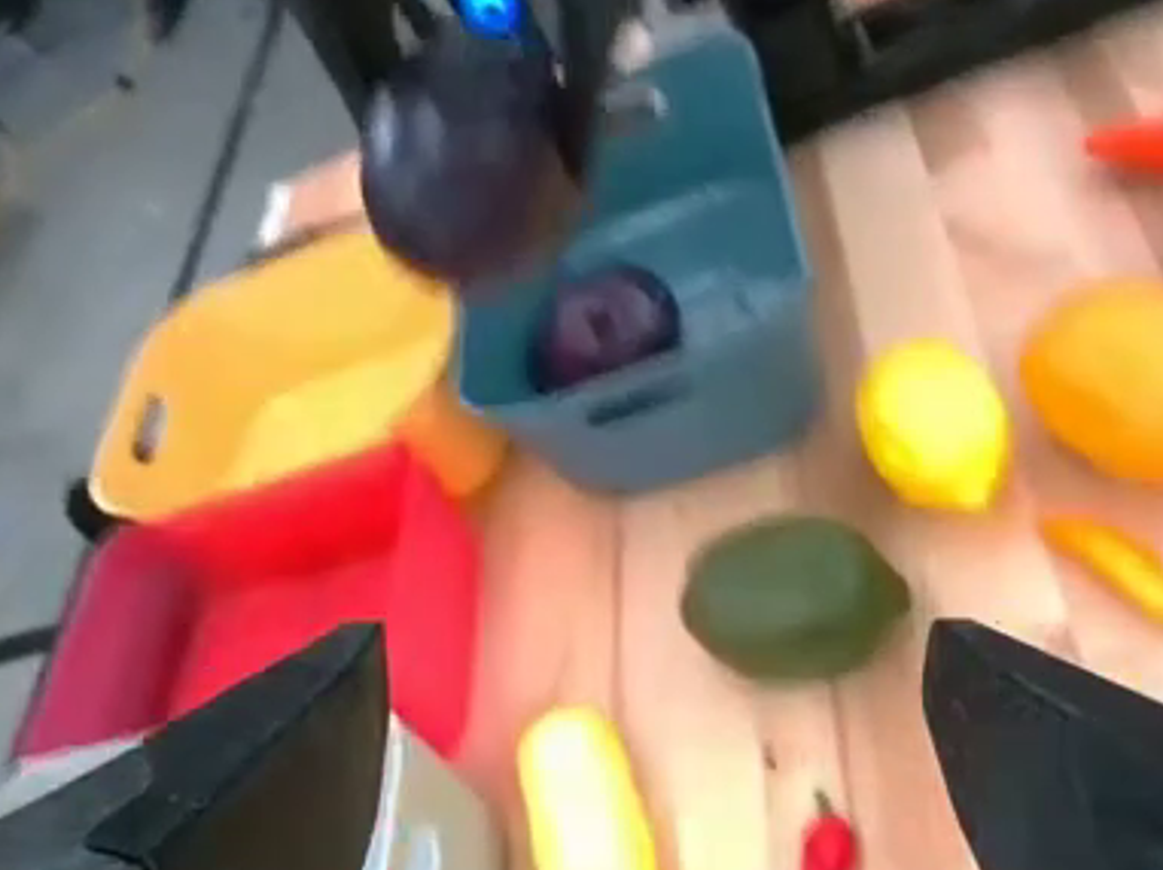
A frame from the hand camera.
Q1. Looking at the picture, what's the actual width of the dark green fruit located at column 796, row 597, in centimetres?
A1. Around 6.1 cm

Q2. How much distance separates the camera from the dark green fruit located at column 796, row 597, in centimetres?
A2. Around 31.9 cm

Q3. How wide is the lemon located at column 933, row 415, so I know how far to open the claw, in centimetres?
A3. Around 4.8 cm

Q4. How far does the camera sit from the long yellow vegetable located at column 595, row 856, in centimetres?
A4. Around 30.5 cm

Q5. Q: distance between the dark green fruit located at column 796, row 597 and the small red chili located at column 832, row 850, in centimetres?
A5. Around 7.8 cm

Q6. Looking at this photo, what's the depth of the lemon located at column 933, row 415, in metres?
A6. Around 0.333 m

